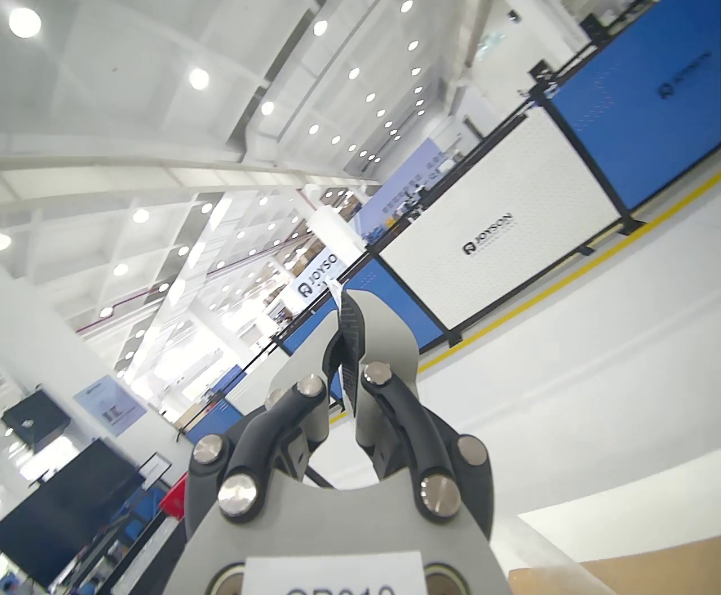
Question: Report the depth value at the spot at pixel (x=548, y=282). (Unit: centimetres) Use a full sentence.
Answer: The picture puts the spot at pixel (x=548, y=282) at a depth of 205 cm.

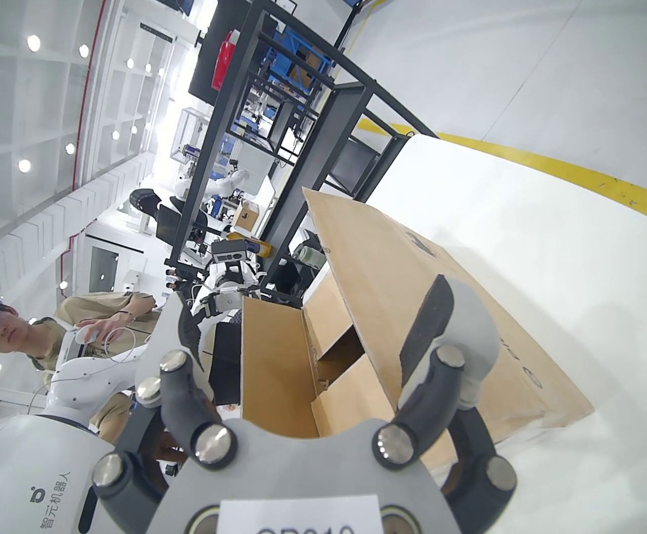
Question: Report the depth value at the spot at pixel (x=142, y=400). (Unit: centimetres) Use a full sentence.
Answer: The picture puts the spot at pixel (x=142, y=400) at a depth of 7 cm.

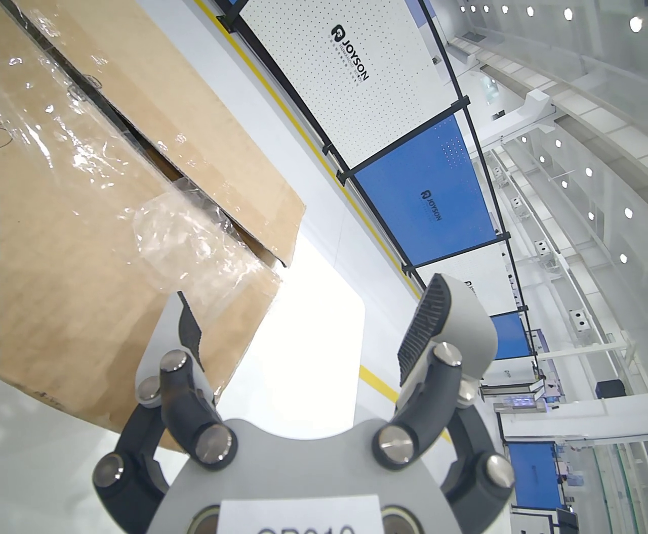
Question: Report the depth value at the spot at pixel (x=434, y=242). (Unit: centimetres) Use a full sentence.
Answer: The picture puts the spot at pixel (x=434, y=242) at a depth of 280 cm.

